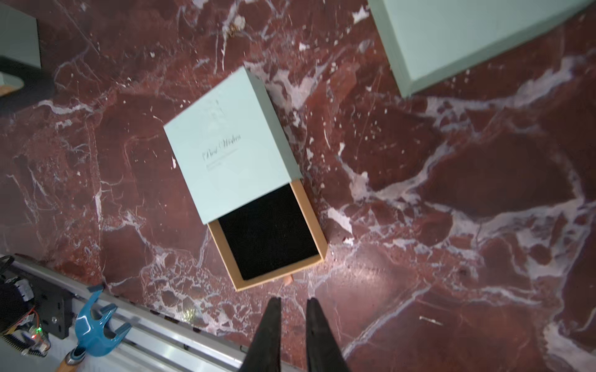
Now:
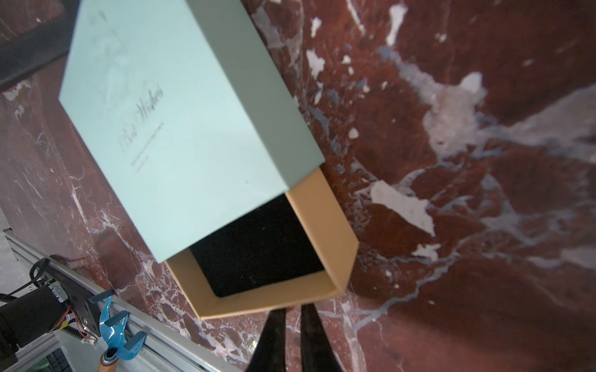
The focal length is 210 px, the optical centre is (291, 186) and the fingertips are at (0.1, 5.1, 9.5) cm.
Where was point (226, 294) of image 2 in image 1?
[251, 276]
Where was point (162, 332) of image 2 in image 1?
[152, 321]
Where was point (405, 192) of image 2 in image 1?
[341, 213]
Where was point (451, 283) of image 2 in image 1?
[357, 256]
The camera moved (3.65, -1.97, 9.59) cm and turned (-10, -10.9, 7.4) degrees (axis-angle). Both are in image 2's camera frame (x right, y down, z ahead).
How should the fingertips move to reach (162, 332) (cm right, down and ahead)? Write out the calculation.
In image 1: (152, 321)
Lens distortion: small
Corrected for the turn = (152, 321) rotated by (10, 10.9, -7.4) degrees = (225, 276)
Parallax in x = 225 − 162 = 63 px
Pixels from centre = 225 − 291 = -66 px
Depth = (focal length × move right − pixels from centre × move ahead) ÷ parallax = (210 × 3.65 − (-66) × 9.59) ÷ 63 = (766.5 − (-632.94)) ÷ 63 = 1399.44 ÷ 63 = 22.2 cm
Right of the camera ≈ -13.7 cm
Down from the camera ≈ 14.5 cm
Offset = (right, down, depth) − fingertips = (-13.7, 14.5, 22.2) − (0.1, 5.1, 9.5) = (-13.8, 9.4, 12.7) cm
Between the fingers? no
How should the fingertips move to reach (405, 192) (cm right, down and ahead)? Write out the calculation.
In image 1: (341, 213)
Lens distortion: small, but non-square pixels can throw off triangulation
Estimated depth ≈ 8.1 cm
Right of the camera = (x − centre x) × depth ÷ focal length = (405 − 291) × 8.1 ÷ 210 = 4.4 cm
Down from the camera = (y − centre y) × depth ÷ focal length = (192 − 186) × 8.1 ÷ 210 = 0.2 cm
Offset = (right, down, depth) − fingertips = (4.4, 0.2, 8.1) − (0.1, 5.1, 9.5) = (4.3, -4.9, -1.4) cm
Between the fingers? no
